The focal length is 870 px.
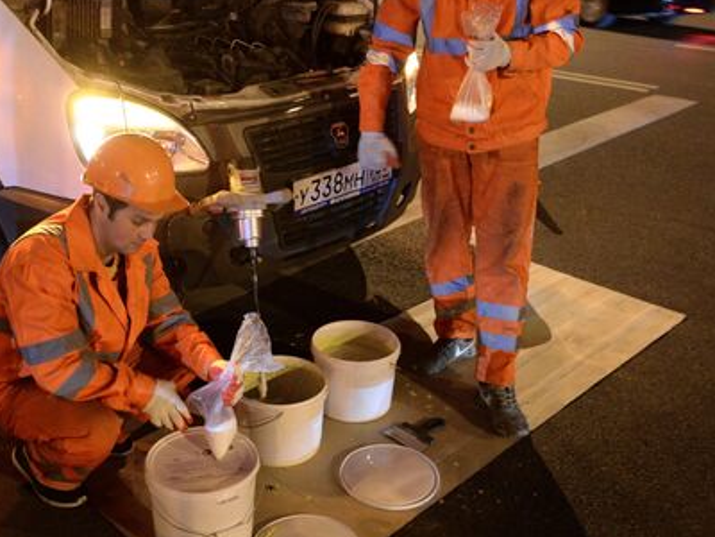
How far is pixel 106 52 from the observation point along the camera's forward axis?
11.6ft

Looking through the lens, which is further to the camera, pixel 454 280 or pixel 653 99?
pixel 653 99

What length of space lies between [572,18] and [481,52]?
14.3 inches

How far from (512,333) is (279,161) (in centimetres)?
108

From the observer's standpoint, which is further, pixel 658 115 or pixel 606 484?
pixel 658 115

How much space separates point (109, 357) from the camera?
2661 millimetres

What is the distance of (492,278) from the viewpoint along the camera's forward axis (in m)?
3.24

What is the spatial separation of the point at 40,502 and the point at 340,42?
8.42 feet

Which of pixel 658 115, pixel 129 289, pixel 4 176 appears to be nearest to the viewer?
pixel 129 289

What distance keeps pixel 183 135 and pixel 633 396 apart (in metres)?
2.02

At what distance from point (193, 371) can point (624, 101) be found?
21.7 ft

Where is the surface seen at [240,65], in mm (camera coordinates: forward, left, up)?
(3900, 527, 911)

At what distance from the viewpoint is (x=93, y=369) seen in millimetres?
2467

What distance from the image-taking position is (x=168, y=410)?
2.55 meters

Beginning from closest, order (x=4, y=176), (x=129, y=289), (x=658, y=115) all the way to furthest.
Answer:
(x=129, y=289) → (x=4, y=176) → (x=658, y=115)

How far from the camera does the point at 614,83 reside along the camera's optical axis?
29.7 feet

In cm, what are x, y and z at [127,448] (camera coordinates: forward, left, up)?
(300, 80, -63)

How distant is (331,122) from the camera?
3491 mm

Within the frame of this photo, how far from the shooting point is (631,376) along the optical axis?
3.66 meters

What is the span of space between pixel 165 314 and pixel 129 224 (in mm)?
523

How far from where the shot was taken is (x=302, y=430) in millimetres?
2902

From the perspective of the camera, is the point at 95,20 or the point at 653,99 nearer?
the point at 95,20

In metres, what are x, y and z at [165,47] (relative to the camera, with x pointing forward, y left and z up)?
(3.92, 0.87, 1.00)
